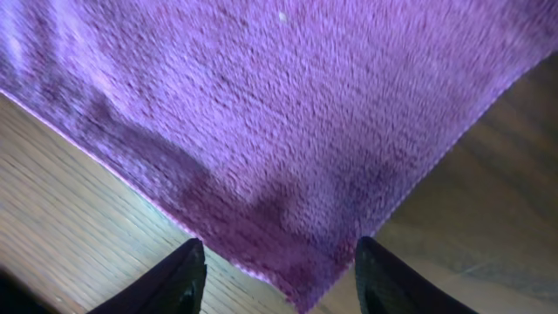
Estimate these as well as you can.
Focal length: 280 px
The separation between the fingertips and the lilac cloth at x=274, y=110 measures 0.05 m.
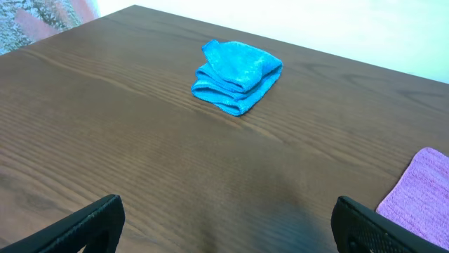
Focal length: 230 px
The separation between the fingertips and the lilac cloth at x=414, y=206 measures 0.29 m.
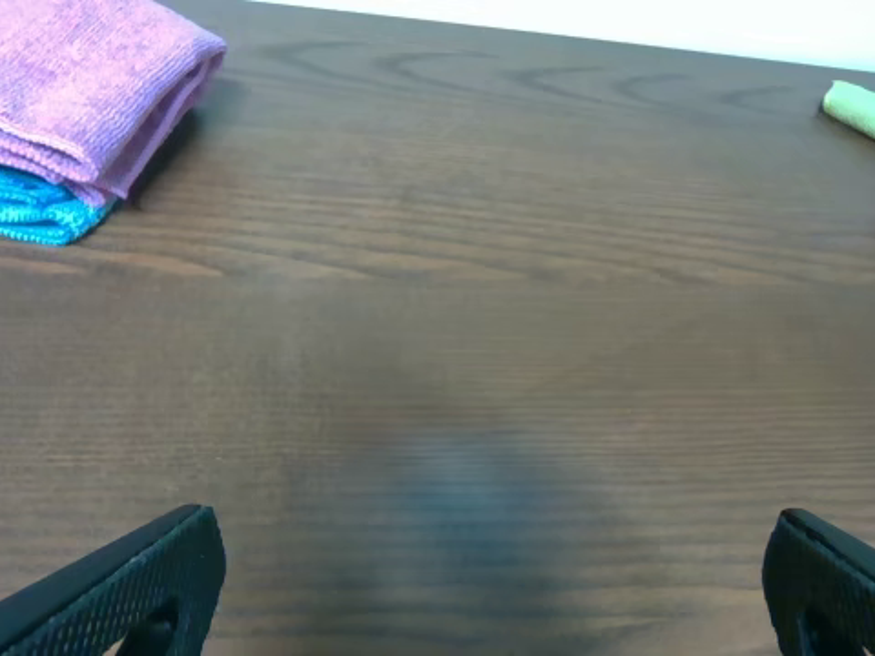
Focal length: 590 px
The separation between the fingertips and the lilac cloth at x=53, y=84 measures 0.32 m.
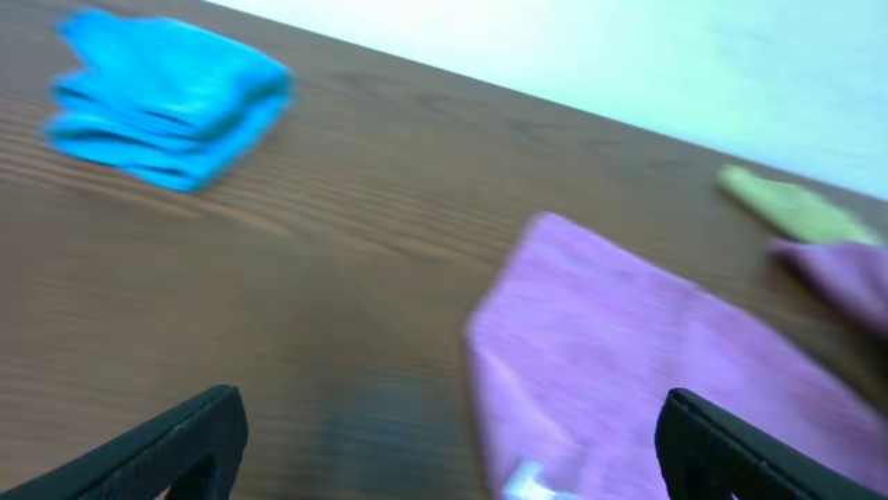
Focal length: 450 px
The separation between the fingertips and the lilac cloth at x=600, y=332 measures 0.27 m.
